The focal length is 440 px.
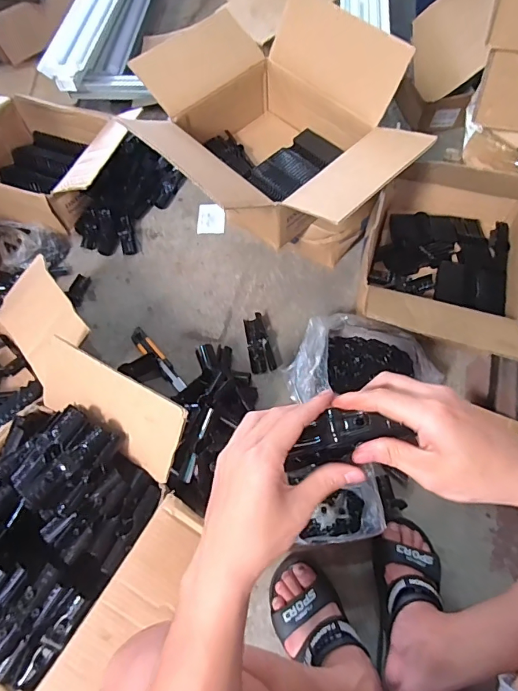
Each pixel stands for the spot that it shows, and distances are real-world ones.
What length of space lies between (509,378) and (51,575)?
829 mm

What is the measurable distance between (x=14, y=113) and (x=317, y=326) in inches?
41.00

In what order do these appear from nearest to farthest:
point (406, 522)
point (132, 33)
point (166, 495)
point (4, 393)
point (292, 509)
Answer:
point (292, 509) → point (166, 495) → point (406, 522) → point (4, 393) → point (132, 33)

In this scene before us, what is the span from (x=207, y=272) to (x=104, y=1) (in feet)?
3.099

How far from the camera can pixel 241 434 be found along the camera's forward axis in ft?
1.215

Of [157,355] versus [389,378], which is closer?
[389,378]

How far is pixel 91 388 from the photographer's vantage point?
0.697 meters

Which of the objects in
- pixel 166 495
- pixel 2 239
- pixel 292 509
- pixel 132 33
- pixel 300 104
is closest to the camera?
pixel 292 509

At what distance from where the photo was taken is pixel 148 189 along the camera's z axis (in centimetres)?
113.3

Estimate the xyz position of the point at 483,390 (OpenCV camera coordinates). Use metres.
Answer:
(0.431, 0.086, 0.853)

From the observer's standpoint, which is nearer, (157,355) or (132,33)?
(157,355)

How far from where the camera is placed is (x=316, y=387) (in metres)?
0.778

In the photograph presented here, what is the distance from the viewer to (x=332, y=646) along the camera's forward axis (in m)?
0.620

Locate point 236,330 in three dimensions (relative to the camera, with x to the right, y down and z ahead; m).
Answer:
(-0.050, -0.033, 0.961)

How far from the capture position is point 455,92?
107.8 centimetres

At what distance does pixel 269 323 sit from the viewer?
96.1cm

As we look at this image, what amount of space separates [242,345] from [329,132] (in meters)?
0.497

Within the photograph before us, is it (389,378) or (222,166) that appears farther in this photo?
(222,166)

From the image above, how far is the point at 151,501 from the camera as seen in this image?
67.6 cm

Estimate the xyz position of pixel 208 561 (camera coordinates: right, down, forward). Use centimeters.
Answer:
(-3.7, 15.9, 32.6)

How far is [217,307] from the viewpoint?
98.9 cm

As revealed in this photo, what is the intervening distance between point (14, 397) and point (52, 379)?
156 mm

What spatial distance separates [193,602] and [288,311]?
2.334 ft
